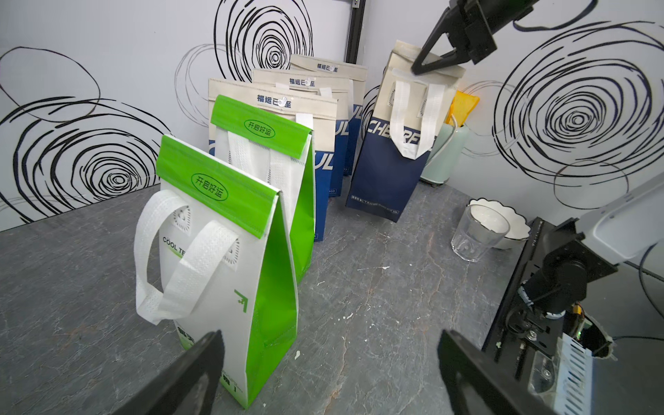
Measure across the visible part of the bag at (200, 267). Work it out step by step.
True size ≈ 18.8 cm
Edge pixels: (135, 234), (297, 316)
Apparent size = √((297 - 135)² + (316 - 234)²) = 182 px
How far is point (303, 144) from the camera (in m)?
0.231
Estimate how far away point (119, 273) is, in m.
0.388
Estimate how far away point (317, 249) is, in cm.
47.2
